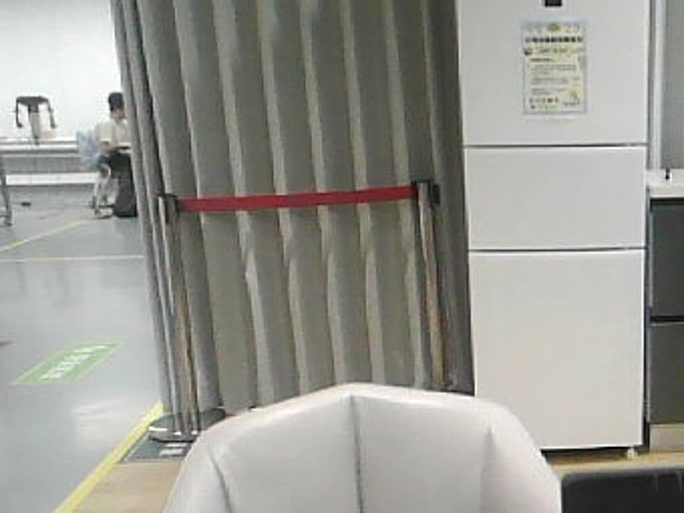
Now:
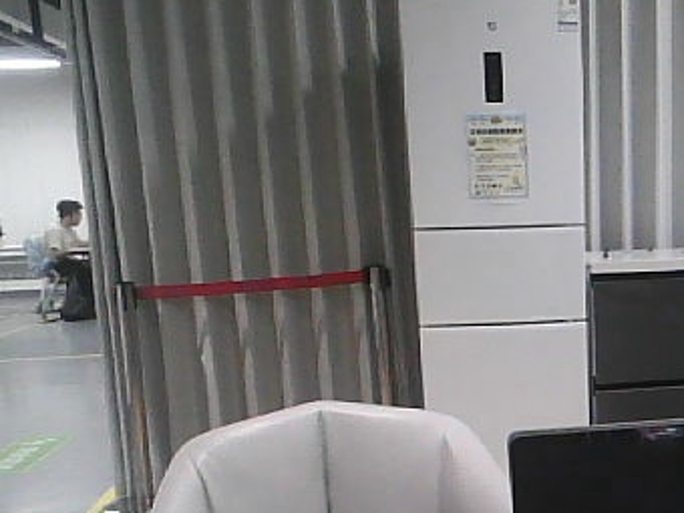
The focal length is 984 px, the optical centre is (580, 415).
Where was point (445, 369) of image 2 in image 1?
[495, 298]
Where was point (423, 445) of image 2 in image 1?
[465, 439]
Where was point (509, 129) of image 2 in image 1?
[568, 38]
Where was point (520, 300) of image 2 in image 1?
[574, 225]
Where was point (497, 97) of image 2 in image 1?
[556, 1]
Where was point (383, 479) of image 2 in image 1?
[420, 475]
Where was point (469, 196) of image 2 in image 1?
[523, 111]
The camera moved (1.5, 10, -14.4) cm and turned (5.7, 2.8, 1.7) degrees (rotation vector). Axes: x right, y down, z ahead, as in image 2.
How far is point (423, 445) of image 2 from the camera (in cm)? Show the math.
Same point in image 1: (465, 439)
Lens distortion: small
Without the rotation = (465, 439) rotated by (-5.7, -2.8, -1.7) degrees = (417, 542)
Disparity in y = 542 - 445 = 97 px
Pixels from centre = 542 - 415 = 127 px
Depth = (focal length * move down - pixels from centre * move ahead) / disparity = (984 * 10 - 127 * (-14.4)) / 97 = (9840 - (-1828.8)) / 97 = 11668.8 / 97 = 120.3 cm
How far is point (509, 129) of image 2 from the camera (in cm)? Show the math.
Same point in image 1: (568, 38)
Lens distortion: small
Without the rotation = (568, 38) rotated by (-5.7, -2.8, -1.7) degrees = (512, 147)
Disparity in y = 147 - 129 = 18 px
Pixels from centre = 147 - 415 = -268 px
Depth = (focal length * move down - pixels from centre * move ahead) / disparity = (984 * 10 - (-268) * (-14.4)) / 18 = (9840 - 3859.2) / 18 = 5980.8 / 18 = 332.3 cm
